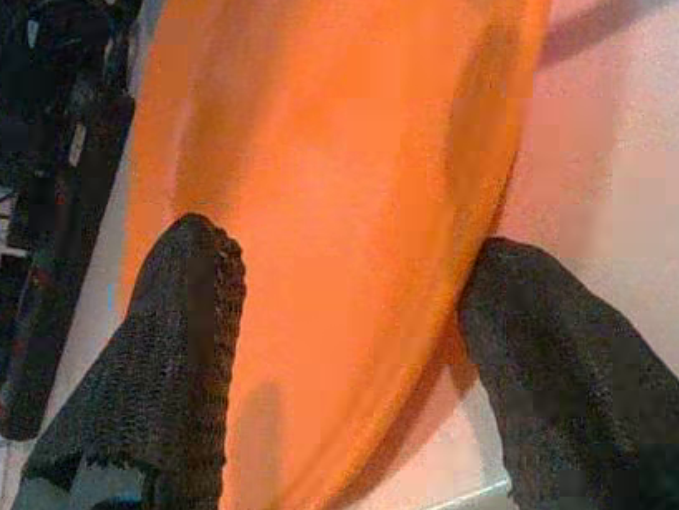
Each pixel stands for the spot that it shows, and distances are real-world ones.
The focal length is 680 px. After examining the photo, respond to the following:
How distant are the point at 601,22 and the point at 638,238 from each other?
0.119ft

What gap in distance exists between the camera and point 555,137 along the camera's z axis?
0.109 m

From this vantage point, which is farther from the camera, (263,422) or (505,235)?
(263,422)

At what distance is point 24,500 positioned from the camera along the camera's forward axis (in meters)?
0.062

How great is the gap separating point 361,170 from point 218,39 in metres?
0.125

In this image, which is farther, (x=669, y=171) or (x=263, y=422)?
(x=263, y=422)

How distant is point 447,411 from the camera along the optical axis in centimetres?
11.2

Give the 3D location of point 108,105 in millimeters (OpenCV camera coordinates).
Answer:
(-134, -86, 377)

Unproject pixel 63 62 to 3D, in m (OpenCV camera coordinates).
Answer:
(-0.214, -0.148, 0.500)

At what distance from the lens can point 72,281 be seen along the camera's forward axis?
0.408 metres

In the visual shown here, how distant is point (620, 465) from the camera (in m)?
0.065

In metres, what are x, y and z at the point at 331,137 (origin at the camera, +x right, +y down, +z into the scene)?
(-0.002, -0.031, 0.176)

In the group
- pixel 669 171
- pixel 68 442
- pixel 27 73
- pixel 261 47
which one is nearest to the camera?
pixel 68 442

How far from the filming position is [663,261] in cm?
9.1

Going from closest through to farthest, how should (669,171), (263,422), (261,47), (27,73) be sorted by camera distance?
1. (669,171)
2. (263,422)
3. (261,47)
4. (27,73)

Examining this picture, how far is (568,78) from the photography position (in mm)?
109

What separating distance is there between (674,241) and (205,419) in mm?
65

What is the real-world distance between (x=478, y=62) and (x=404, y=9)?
0.040 m

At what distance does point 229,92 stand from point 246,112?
0.019m

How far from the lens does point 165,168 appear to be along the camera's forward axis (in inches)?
10.76

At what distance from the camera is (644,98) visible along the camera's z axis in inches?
3.89
